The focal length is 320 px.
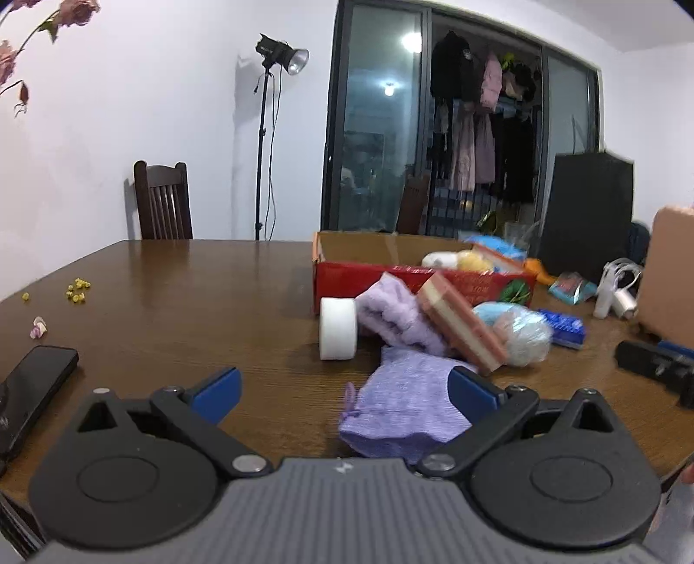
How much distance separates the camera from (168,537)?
35 millimetres

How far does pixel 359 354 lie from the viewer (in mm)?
324

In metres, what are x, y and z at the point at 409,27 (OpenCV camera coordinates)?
(0.443, -1.832, 1.688)

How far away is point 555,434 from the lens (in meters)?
0.063

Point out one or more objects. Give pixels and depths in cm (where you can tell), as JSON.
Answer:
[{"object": "flat purple cloth", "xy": [404, 408], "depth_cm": 20.3}, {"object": "chair", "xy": [163, 202], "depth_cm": 96.0}, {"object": "red cardboard box", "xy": [347, 282], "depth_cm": 39.5}, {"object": "black phone", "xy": [35, 391]}, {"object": "purple towel", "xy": [395, 319], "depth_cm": 28.8}, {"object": "bagged pale ball", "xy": [527, 339], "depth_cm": 28.7}]

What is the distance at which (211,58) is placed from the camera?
1.173 m

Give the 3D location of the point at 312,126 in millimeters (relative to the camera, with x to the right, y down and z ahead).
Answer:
(-207, -1000, 1812)

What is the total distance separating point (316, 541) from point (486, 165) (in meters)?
3.473

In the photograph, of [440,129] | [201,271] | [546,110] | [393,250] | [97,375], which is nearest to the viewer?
[97,375]

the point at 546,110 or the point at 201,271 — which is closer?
the point at 201,271

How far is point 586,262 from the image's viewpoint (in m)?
0.567

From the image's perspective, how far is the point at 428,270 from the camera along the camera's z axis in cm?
39.8

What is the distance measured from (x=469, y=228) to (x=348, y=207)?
2.089 metres

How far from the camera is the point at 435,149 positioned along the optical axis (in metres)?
3.184

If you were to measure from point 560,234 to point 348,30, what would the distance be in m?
1.953

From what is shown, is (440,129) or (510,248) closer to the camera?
(510,248)

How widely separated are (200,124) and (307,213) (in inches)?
35.26

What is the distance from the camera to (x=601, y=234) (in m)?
0.517
